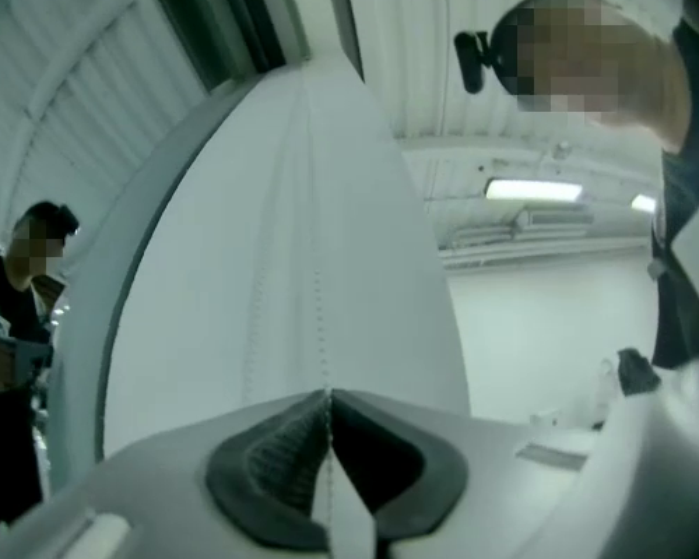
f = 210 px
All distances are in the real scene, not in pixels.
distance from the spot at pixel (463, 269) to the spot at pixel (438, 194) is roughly 1.09 metres
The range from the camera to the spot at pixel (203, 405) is 0.12 metres.
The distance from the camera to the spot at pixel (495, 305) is 2.36 metres.
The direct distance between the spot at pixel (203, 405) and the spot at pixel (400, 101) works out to 1.75 metres.
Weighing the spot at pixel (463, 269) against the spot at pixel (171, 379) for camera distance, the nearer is the spot at pixel (171, 379).
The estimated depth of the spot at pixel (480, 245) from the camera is 2.31 metres.
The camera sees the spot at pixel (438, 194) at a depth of 1.96 metres.
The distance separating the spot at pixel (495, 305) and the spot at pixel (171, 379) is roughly 2.97 metres.
